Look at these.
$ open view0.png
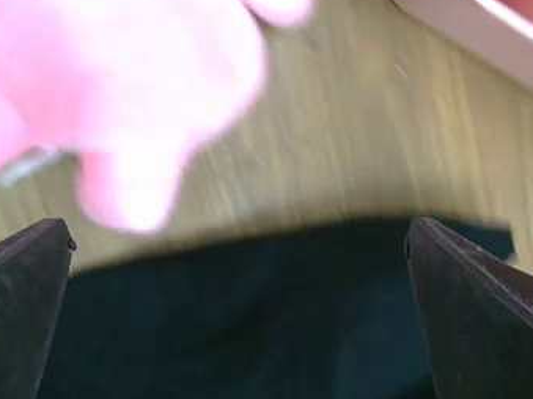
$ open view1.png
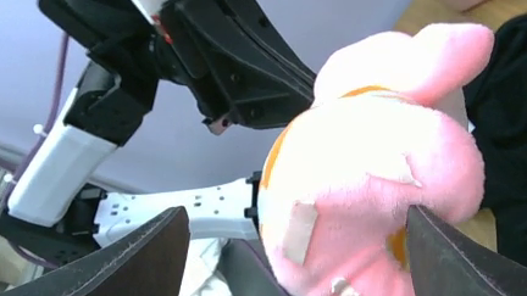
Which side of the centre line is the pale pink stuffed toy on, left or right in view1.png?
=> Right
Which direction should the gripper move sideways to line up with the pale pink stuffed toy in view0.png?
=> Left
